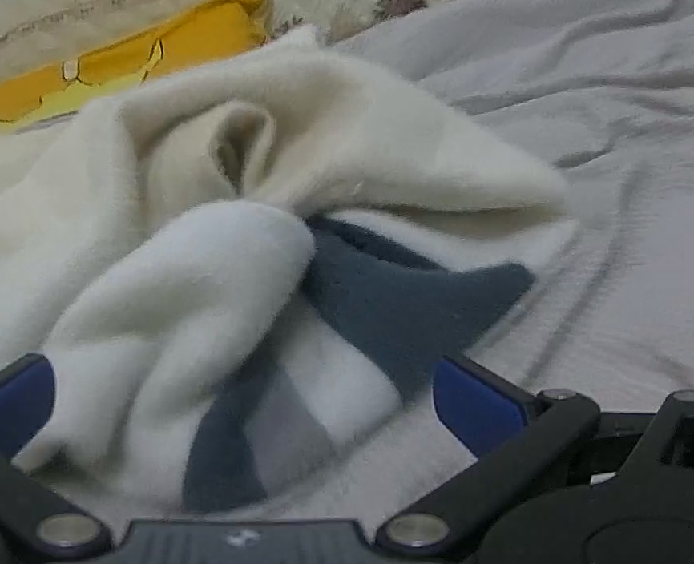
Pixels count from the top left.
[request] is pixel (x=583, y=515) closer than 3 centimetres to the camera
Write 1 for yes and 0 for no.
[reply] 0
